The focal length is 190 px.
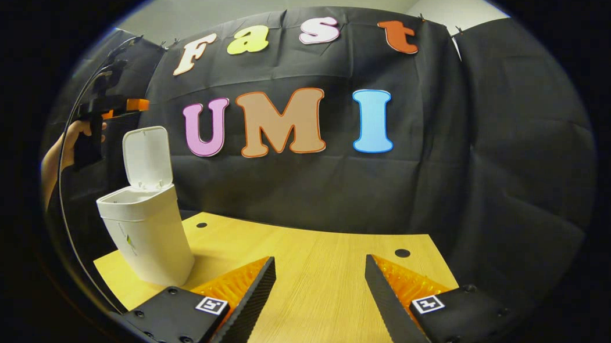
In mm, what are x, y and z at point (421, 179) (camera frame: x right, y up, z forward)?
(471, -25, 677)

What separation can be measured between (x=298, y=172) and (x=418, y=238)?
564mm

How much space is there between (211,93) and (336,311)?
1059 millimetres

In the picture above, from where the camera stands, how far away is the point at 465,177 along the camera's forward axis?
63.7cm

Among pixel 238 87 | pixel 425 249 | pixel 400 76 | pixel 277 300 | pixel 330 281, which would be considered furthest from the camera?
pixel 238 87

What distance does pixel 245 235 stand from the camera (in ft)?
2.19

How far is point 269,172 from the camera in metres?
0.79

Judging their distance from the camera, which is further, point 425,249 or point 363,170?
point 363,170

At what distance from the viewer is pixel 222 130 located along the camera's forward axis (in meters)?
0.81

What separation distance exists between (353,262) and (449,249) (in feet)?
2.09

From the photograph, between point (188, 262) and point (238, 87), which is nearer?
point (188, 262)

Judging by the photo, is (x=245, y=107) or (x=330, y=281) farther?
(x=245, y=107)

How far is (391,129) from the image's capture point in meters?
0.68

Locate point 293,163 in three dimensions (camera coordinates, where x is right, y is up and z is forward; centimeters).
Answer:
(-4.6, 3.6, 76.6)

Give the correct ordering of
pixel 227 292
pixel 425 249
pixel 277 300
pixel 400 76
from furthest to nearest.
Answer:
1. pixel 400 76
2. pixel 425 249
3. pixel 277 300
4. pixel 227 292

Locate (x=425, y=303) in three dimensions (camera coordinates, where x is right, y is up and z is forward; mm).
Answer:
(56, -69, 55)

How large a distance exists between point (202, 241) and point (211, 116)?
63.3 centimetres

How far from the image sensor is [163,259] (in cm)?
29.9

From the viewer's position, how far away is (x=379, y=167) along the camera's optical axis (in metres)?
0.70

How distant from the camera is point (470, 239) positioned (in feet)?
1.90

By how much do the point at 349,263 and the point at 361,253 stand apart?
6.9 centimetres

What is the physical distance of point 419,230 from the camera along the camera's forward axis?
70.6 centimetres

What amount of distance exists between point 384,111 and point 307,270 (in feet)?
2.25
